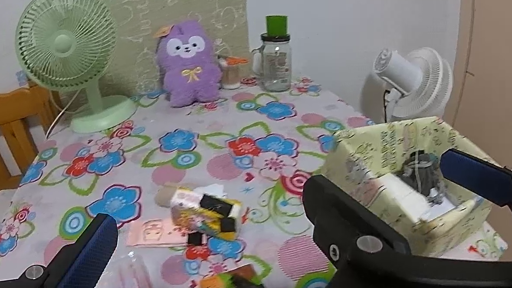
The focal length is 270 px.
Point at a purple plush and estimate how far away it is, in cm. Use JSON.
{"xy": [188, 61], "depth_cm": 58.8}
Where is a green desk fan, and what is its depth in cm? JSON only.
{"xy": [67, 28], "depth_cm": 39.0}
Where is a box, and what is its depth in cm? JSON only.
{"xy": [354, 161], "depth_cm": 23.7}
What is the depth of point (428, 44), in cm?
84.1
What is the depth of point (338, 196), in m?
0.080
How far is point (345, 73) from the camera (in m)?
0.831
